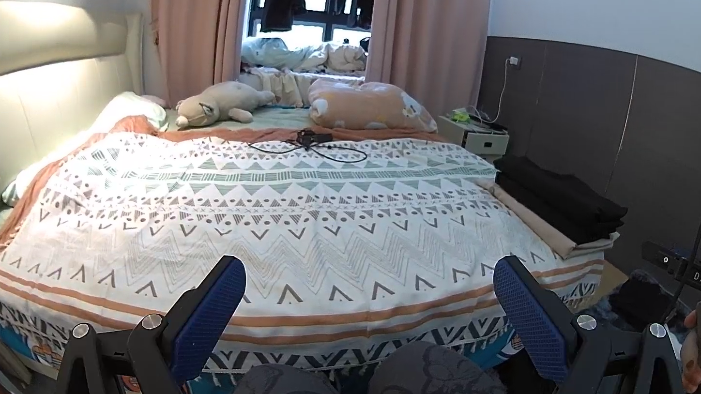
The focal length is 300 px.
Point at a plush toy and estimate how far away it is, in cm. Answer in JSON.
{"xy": [232, 99], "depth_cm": 143.2}
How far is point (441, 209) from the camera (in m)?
0.758
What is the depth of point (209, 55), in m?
1.586
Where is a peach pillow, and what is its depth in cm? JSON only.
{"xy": [339, 105], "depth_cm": 142.7}
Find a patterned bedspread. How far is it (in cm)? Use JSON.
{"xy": [363, 258], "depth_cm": 53.6}
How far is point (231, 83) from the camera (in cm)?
150.8
